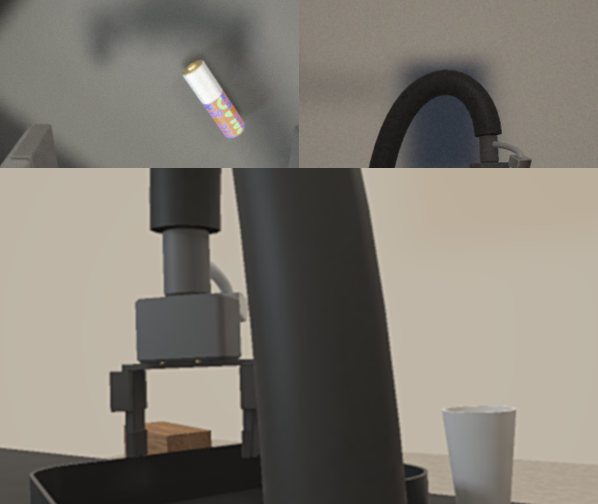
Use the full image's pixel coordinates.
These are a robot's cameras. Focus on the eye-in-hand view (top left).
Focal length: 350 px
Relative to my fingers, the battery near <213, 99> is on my right.
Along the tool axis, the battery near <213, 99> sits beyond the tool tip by 5.0 centimetres.
